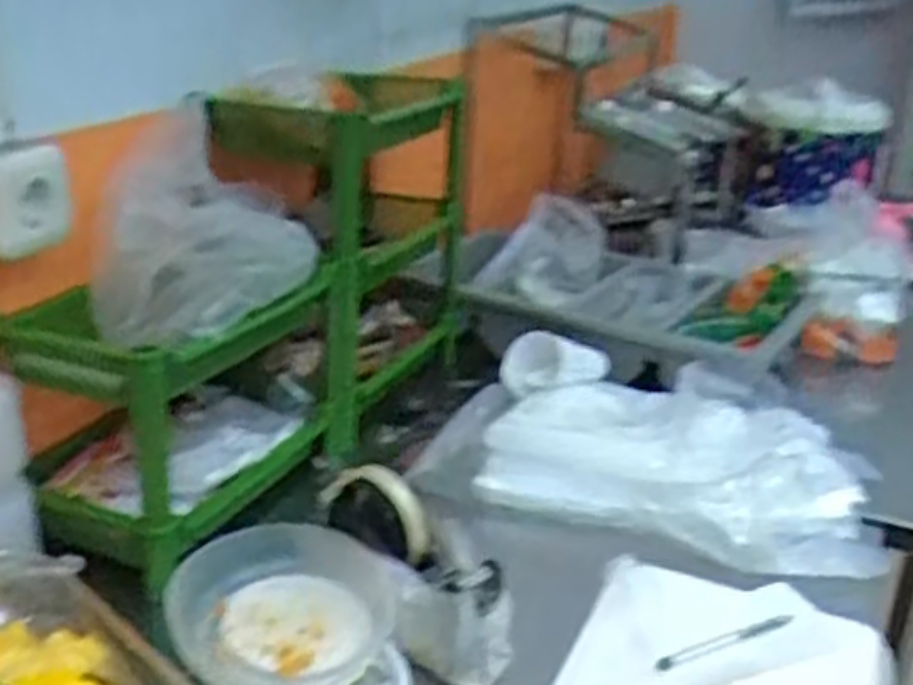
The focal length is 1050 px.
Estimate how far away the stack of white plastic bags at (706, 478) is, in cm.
102.0
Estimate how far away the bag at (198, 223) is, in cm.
90.2
